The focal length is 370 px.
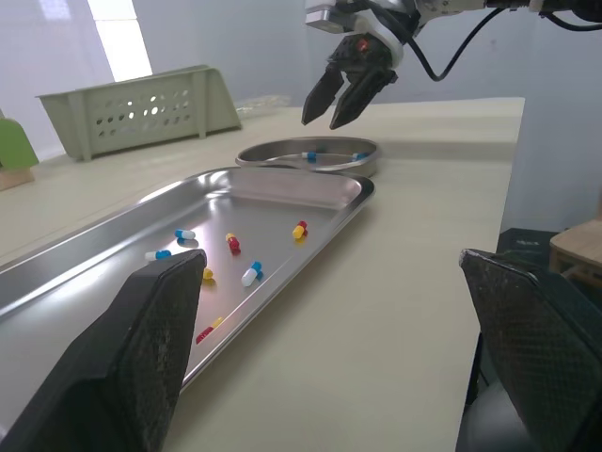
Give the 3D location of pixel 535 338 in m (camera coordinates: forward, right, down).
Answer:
(0.071, 0.045, 0.022)

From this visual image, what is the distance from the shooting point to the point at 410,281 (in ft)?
0.735

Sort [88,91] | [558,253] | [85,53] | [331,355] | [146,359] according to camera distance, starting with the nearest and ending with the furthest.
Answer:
[146,359] < [331,355] < [88,91] < [85,53] < [558,253]

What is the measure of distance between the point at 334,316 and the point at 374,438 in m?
0.072

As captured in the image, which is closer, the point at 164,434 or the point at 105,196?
the point at 164,434

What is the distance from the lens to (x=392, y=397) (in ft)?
0.507

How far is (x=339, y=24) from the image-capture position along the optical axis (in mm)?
358

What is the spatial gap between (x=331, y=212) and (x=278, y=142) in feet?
0.693

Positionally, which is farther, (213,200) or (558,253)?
(558,253)

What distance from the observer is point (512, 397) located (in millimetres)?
79

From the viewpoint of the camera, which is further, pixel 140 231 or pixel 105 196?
pixel 105 196

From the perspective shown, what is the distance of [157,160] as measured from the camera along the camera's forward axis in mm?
582

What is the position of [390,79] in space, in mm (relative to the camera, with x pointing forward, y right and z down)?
(393, 94, -157)

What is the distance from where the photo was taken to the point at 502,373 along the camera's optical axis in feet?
0.267

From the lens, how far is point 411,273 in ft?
0.757

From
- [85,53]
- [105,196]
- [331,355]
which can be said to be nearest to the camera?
[331,355]

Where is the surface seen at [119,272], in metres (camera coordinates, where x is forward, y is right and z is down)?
(0.276, -0.138, 0.035)

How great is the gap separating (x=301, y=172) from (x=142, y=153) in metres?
0.422

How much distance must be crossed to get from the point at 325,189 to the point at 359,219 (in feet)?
0.168

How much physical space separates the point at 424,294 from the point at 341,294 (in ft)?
0.156

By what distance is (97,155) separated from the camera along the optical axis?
0.673m

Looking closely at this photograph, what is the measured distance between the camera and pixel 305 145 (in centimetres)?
49.3

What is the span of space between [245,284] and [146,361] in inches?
6.83
